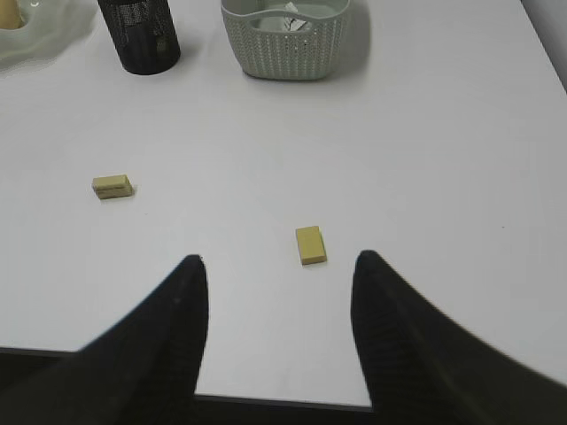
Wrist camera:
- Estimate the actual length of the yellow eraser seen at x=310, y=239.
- ~31mm
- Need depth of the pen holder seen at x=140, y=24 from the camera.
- ~509mm
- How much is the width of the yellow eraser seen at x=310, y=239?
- ~21mm
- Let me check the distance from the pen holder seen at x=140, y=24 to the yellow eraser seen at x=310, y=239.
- ~332mm
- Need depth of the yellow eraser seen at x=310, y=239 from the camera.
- ~377mm
